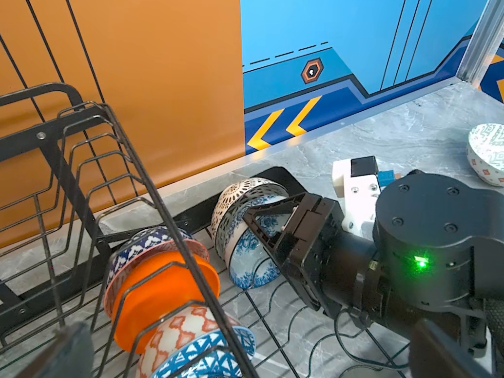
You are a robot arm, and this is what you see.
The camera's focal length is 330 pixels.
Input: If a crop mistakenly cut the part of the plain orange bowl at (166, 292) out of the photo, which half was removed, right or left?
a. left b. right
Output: a. left
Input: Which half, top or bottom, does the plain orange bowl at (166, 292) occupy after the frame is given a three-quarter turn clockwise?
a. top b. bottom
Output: b. bottom
